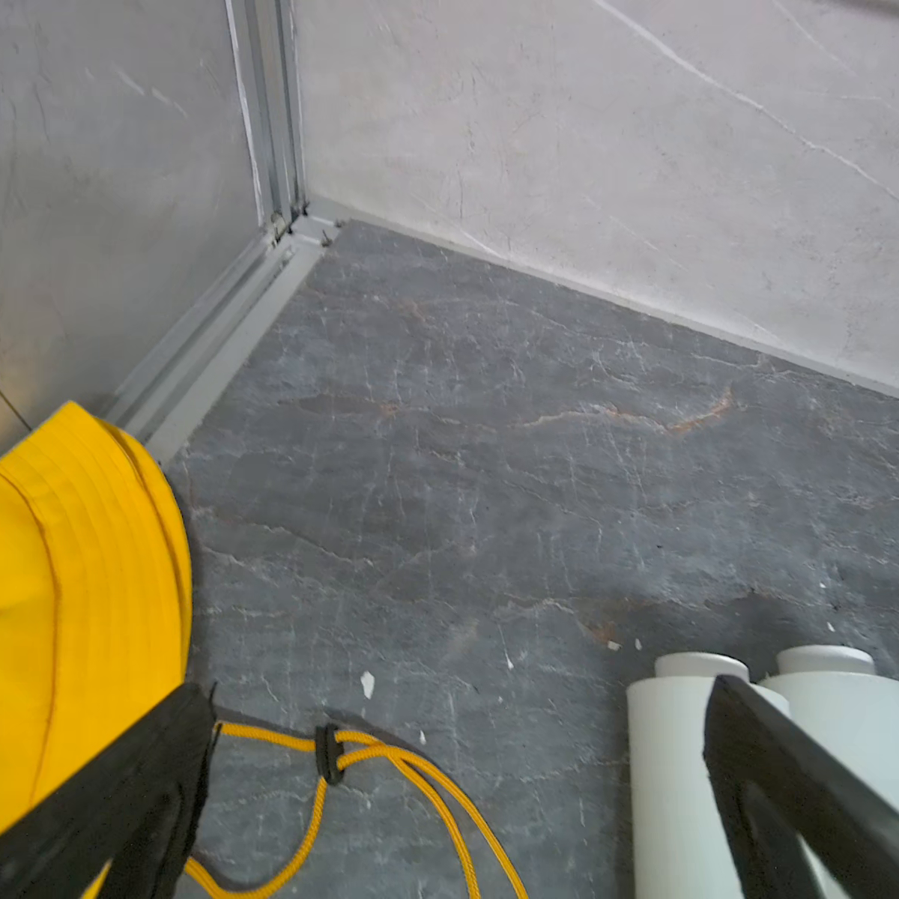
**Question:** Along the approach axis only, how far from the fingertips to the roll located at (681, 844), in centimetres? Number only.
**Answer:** 3.6

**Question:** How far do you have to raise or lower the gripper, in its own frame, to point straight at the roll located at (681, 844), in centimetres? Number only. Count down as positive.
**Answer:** 11.9

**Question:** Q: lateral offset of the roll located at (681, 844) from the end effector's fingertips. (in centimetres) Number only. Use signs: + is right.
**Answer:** 8.1

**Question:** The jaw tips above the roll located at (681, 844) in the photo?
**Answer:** yes

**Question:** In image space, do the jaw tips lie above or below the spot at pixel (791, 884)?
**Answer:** above

